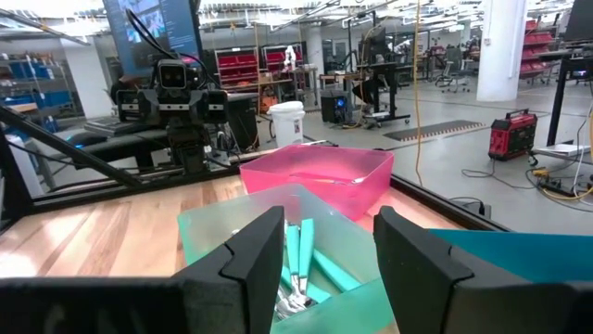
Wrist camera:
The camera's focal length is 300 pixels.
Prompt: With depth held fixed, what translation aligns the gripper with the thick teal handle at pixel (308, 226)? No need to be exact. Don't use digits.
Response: Left zero millimetres, then down one hundred sixty-seven millimetres.

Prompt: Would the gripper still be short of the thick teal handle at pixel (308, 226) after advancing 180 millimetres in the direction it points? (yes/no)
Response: Yes.

